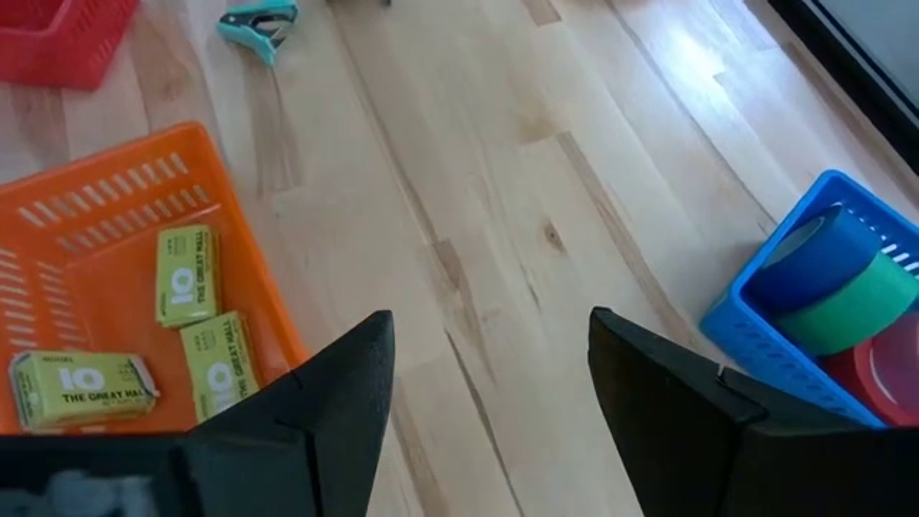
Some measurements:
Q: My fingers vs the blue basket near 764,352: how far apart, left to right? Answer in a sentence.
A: The horizontal offset in the image from the tool tip to the blue basket is 146 mm right.
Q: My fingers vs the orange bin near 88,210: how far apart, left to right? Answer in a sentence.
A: The horizontal offset in the image from the tool tip to the orange bin is 203 mm left.
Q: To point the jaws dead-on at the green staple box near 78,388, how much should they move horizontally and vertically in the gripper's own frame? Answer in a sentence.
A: To line the gripper up with the green staple box near 78,388 in its own frame, it should move 172 mm left and 65 mm down.
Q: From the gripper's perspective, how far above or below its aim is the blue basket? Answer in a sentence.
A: In the end effector frame, the vertical misalignment between the approach axis and the blue basket is 72 mm down.
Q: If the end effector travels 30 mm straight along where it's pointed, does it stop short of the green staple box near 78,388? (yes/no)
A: Yes
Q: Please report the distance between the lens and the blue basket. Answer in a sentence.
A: From the lens, the blue basket is about 236 mm away.
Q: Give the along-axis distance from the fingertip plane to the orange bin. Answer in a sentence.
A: The forward distance from the fingertips along the gripper's axis to the orange bin is 137 mm.
